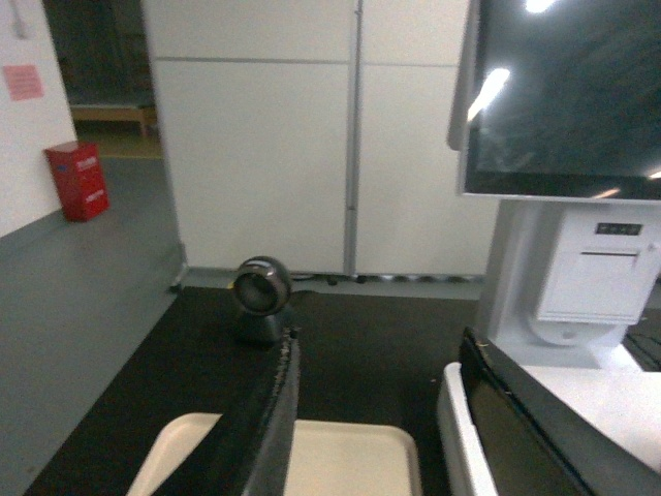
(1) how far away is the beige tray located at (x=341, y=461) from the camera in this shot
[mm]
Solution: Approx. 458 mm
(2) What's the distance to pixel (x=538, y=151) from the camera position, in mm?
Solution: Approx. 407 mm
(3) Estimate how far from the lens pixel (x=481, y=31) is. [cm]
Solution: Approx. 39.3 cm
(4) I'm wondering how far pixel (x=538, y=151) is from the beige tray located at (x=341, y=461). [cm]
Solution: Approx. 38.7 cm
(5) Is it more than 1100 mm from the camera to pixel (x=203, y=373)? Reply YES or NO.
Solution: NO
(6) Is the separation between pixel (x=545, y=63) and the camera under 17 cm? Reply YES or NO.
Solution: NO
